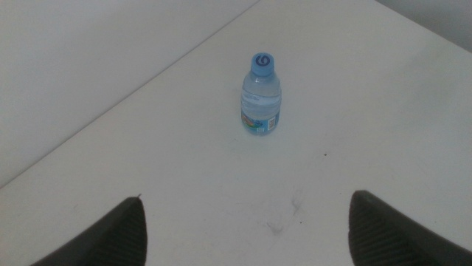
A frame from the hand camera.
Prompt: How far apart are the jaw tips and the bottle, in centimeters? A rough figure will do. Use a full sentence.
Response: Measured at the fingertips, my distance to the bottle is 38 cm.

